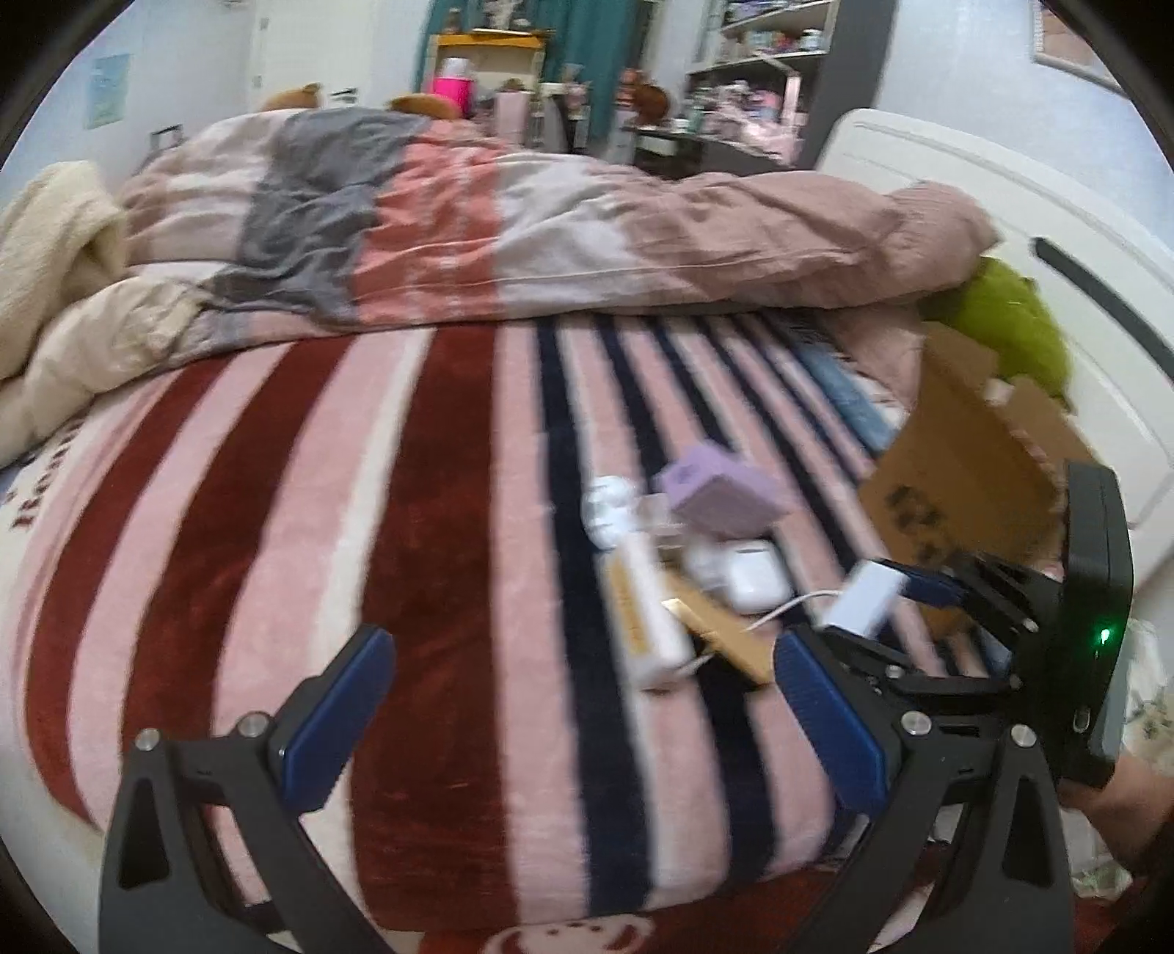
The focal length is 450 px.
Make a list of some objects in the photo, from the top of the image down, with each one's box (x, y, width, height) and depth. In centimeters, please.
striped blanket: [0, 314, 882, 616], 20.4 cm
purple box: [655, 441, 135, 98], 24.1 cm
white round object: [581, 476, 58, 76], 28.2 cm
white round object: [722, 540, 71, 75], 25.5 cm

